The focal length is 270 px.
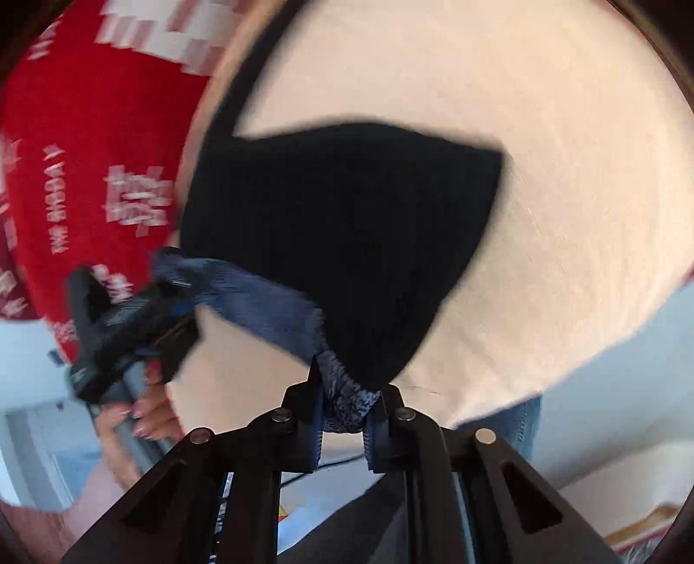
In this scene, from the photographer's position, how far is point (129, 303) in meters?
0.159

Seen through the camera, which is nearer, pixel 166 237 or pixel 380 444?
pixel 380 444

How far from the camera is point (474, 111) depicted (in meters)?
0.084

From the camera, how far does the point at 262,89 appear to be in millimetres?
189

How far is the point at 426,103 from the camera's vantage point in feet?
0.319

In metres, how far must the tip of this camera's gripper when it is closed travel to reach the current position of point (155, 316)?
0.164

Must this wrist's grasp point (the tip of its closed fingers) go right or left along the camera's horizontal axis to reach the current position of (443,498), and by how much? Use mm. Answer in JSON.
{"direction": "right", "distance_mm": 21}

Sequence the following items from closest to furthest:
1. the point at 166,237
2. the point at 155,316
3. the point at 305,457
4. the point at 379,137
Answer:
the point at 305,457
the point at 379,137
the point at 155,316
the point at 166,237

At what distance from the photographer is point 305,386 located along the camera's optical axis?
94 millimetres

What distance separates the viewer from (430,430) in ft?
0.212

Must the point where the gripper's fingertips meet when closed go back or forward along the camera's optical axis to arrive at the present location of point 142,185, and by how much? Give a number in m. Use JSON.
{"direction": "forward", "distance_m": 0.231}

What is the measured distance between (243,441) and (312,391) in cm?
3.3

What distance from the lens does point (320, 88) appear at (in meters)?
0.142

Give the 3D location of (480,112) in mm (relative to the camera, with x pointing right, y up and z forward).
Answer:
(58, 77, 82)

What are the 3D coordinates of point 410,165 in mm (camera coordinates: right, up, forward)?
(31, 59, 109)

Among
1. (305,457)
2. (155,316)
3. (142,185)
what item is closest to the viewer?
(305,457)

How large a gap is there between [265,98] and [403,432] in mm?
264

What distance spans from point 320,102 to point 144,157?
1.252ft

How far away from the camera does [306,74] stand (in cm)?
14.9

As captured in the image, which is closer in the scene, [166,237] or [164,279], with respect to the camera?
[164,279]

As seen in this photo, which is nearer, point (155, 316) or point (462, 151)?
point (462, 151)

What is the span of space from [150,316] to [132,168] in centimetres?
34.9

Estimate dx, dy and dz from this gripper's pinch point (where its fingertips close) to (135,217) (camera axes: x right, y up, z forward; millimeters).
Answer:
(-422, 196, 280)

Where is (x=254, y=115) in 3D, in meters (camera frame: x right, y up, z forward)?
(-0.081, 0.167, 0.198)

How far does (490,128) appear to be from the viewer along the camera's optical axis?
82mm

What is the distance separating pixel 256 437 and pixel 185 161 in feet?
1.557

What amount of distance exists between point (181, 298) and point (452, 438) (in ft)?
0.668
